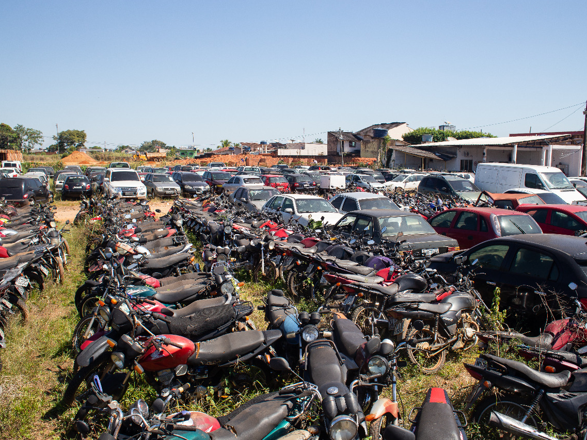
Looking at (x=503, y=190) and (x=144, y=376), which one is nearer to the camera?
(x=144, y=376)

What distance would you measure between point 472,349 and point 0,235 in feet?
31.4

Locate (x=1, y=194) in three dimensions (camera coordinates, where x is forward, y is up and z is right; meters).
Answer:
(16.43, 0.97, -11.22)

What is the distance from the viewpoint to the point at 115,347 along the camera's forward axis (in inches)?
157

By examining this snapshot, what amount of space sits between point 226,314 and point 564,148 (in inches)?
1484

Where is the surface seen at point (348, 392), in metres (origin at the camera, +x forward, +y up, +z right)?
(3.15, -1.29, 0.41)

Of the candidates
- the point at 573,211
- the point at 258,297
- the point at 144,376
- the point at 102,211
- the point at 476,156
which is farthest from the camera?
the point at 476,156

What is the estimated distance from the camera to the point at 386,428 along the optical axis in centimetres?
286

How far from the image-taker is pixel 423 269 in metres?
6.39

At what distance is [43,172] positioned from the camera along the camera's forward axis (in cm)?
2893

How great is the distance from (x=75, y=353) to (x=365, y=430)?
4208 millimetres

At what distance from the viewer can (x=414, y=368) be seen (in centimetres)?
512

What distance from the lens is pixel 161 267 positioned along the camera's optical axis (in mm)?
7318

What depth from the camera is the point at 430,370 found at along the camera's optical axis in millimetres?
5086

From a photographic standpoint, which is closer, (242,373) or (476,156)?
(242,373)

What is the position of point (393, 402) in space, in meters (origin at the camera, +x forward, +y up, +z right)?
(3.42, -1.48, 0.81)

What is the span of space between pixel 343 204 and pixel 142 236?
589 centimetres

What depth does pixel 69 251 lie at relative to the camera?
11.7 metres

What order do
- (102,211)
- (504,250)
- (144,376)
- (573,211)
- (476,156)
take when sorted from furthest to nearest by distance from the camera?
(476,156), (102,211), (573,211), (504,250), (144,376)

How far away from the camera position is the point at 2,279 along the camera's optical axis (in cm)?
584

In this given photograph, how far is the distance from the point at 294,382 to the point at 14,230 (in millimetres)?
8468

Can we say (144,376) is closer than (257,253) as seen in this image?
Yes

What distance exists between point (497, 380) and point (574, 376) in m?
0.60
